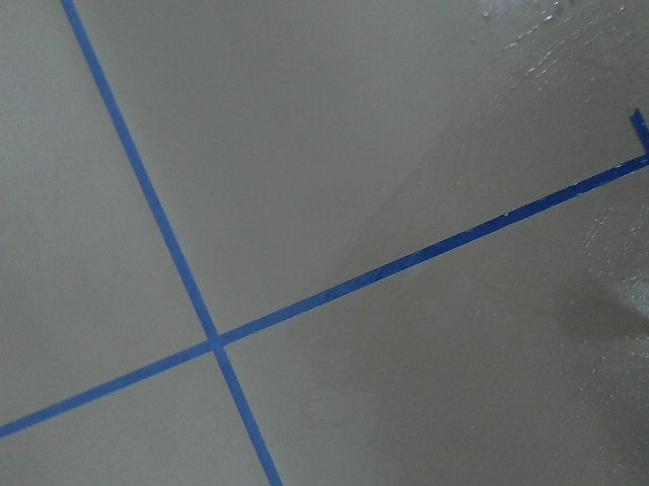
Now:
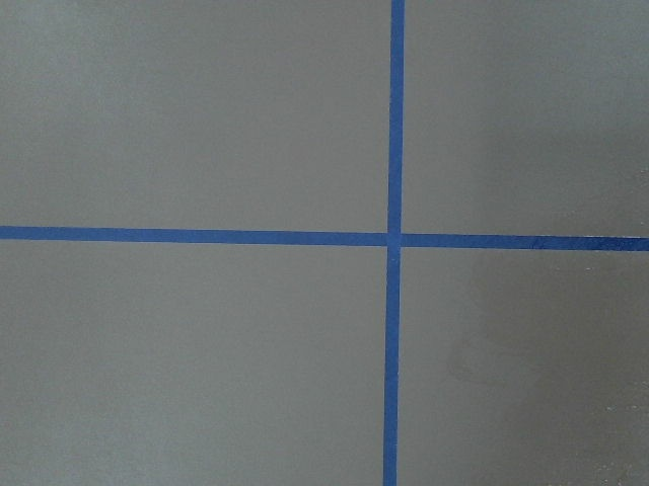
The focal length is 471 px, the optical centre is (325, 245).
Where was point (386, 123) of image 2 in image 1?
[168, 253]
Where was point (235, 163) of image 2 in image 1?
[65, 337]
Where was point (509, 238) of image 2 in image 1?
[305, 301]
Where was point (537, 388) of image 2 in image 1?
[381, 410]
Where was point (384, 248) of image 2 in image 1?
[211, 353]
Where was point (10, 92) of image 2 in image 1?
out of view
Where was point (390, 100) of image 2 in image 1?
[164, 234]
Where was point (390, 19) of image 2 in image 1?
[135, 170]
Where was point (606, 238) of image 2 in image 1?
[381, 267]
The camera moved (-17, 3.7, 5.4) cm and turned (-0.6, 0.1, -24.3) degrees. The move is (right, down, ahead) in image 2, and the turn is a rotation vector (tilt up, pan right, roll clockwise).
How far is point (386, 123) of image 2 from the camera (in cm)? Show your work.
Match in image 1: (168, 253)
Lens distortion: small
Without the rotation = (168, 253) rotated by (0.6, -0.1, 24.3) degrees = (179, 183)
Shift in x = 179 - 386 = -207 px
Pixels from centre = 179 - 325 = -146 px
Depth = (focal length * move right - pixels from centre * move ahead) / shift = (471 * (-17) - (-146) * 5.4) / (-207) = (-8007 - (-788.4)) / (-207) = -7218.6 / (-207) = 34.9 cm
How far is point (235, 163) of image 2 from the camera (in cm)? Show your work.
Match in image 1: (65, 337)
Lens distortion: small
Without the rotation = (65, 337) rotated by (0.6, -0.1, 24.3) degrees = (50, 217)
Shift in x = 50 - 235 = -185 px
Pixels from centre = 50 - 325 = -275 px
Depth = (focal length * move right - pixels from centre * move ahead) / shift = (471 * (-17) - (-275) * 5.4) / (-185) = (-8007 - (-1485)) / (-185) = -6522 / (-185) = 35.3 cm
